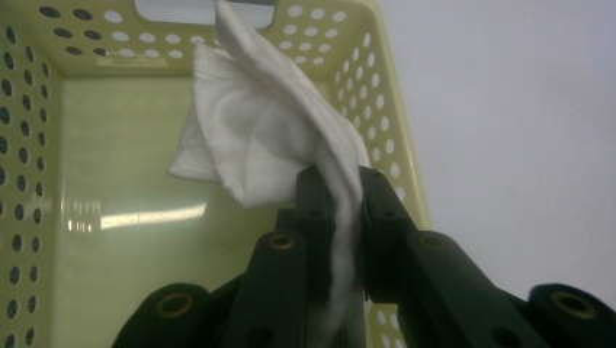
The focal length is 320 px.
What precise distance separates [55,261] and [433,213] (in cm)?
27.5

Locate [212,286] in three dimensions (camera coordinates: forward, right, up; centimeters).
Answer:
(21.0, -6.4, -7.5)

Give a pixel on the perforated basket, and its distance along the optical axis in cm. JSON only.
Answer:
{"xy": [378, 93], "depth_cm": 20.1}

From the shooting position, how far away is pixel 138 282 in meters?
0.198

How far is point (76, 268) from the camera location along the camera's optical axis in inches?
7.48

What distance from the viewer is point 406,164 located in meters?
0.181

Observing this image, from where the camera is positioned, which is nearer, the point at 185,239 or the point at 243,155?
the point at 243,155

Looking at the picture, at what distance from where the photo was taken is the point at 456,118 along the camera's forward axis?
0.311 m

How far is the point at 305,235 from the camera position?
0.257 ft

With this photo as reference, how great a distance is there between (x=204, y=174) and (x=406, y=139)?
114 mm

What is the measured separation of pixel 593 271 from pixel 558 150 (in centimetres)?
12.8

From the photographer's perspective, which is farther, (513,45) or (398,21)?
(513,45)

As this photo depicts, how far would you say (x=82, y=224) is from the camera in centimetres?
19.6

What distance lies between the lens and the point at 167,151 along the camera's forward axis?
0.729 feet

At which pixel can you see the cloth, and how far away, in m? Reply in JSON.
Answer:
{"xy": [272, 137], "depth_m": 0.113}

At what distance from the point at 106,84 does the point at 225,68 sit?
0.158 metres

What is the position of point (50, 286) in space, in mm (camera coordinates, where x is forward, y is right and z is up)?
(179, -148, -64)

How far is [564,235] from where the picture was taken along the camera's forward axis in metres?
0.314

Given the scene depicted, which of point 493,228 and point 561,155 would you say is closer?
point 493,228
